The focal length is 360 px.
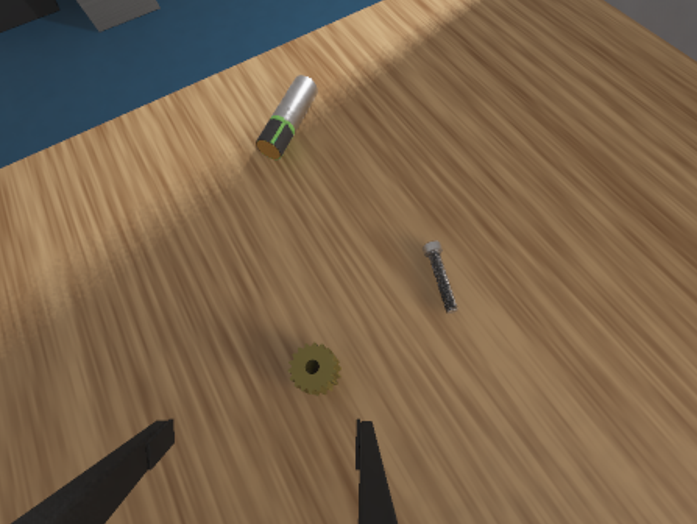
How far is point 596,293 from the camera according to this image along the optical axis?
8.57 inches

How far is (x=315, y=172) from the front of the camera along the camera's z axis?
276 mm

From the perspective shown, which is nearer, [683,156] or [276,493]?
[276,493]

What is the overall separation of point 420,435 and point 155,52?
5.873ft

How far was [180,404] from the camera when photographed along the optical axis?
0.706 ft

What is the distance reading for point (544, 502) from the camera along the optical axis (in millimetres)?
177

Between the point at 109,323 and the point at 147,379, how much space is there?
4.9 centimetres

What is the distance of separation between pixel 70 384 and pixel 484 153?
318 mm

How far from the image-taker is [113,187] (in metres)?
0.287

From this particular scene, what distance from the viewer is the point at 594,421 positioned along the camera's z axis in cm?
18.9

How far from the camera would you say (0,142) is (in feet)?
4.436

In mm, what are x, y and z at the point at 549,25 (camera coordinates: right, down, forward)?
(185, -217, 322)

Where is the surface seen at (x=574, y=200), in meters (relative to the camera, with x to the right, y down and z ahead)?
(0.161, -0.044, 0.246)

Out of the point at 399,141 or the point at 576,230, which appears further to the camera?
the point at 399,141

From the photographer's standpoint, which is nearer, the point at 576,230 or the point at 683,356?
the point at 683,356

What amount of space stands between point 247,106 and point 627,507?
1.213 feet

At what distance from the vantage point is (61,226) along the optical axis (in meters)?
0.276

